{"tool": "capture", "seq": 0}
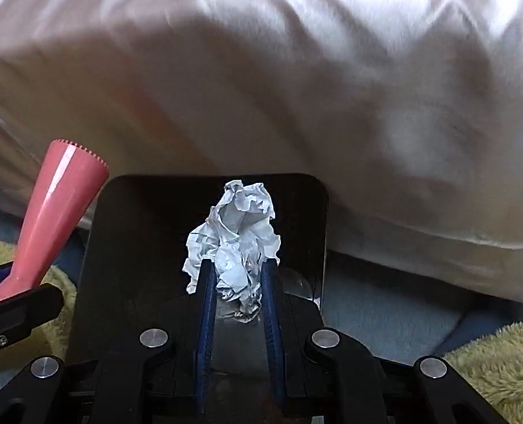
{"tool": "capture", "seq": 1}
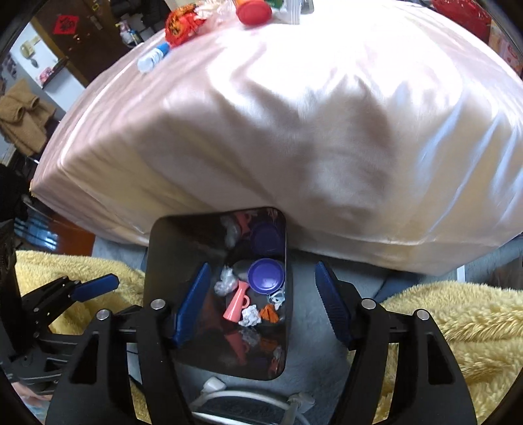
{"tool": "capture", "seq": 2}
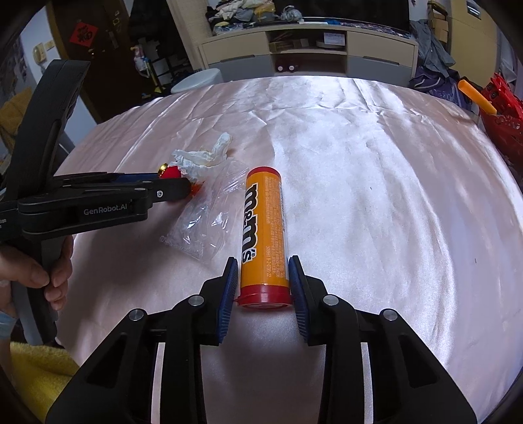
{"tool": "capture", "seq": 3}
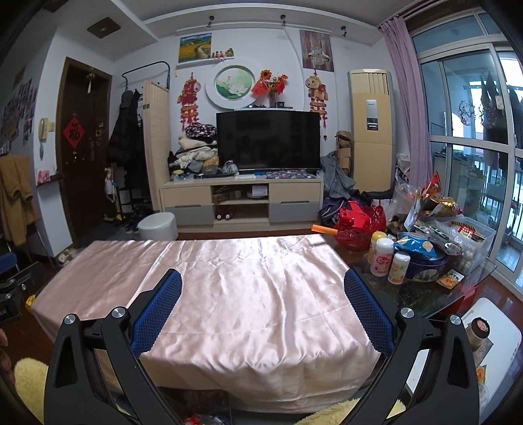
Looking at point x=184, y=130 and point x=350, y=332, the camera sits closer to point x=350, y=332.
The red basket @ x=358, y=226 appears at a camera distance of 618mm.
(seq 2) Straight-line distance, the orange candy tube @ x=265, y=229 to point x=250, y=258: 19mm.
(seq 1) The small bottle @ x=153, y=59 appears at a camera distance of 139mm.
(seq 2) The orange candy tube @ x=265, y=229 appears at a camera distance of 116mm.
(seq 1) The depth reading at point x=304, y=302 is 378mm.
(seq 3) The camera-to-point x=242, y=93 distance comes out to 1929mm.
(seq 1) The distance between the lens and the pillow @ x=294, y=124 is 88mm.
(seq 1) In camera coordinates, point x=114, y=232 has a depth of 336mm.
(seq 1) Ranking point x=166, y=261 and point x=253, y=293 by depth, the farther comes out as point x=253, y=293.
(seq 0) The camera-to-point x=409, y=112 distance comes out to 140mm.
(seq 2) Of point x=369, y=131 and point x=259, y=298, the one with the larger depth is point x=369, y=131.
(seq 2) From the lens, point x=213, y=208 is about 166mm away.
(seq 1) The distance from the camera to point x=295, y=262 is 408mm.
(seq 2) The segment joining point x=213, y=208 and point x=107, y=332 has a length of 151mm.
